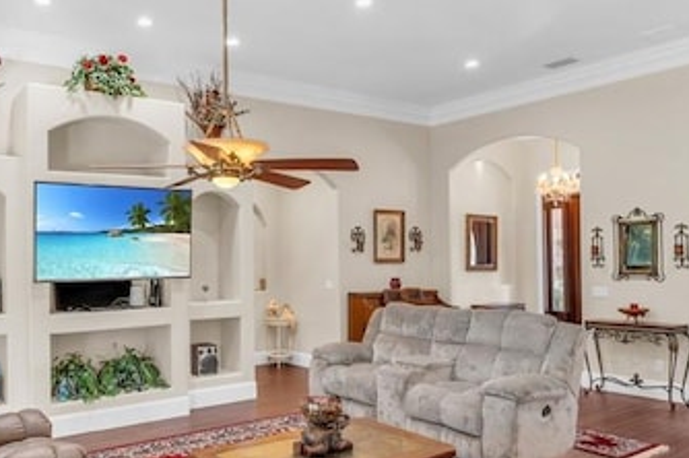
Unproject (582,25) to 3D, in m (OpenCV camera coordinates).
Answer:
(2.04, -1.79, 5.95)

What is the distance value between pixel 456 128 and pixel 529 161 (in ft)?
8.29

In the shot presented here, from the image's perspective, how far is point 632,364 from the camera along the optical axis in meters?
6.98

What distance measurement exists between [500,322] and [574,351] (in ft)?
1.91

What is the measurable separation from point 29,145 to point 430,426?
383 centimetres

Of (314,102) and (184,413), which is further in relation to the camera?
(314,102)

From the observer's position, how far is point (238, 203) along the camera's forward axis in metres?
6.19

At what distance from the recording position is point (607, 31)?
242 inches

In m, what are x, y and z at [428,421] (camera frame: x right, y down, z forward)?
(0.56, 1.38, 4.45)

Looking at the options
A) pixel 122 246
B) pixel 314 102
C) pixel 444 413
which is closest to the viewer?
pixel 444 413

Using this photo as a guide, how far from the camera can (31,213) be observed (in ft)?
15.3

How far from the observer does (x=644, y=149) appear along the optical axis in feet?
22.7

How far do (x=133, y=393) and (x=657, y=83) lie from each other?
598 cm

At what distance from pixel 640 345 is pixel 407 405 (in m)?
3.53

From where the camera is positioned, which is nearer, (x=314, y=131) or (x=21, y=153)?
(x=21, y=153)

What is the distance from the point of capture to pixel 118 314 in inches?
201

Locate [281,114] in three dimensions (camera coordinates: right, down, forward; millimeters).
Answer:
(-759, -1305, 6996)

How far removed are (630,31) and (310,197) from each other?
12.5 ft

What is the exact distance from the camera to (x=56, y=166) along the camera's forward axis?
5.20 metres

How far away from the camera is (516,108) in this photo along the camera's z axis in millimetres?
7884

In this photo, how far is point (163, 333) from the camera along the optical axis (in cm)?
556

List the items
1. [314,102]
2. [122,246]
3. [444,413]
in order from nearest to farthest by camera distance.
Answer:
[444,413]
[122,246]
[314,102]
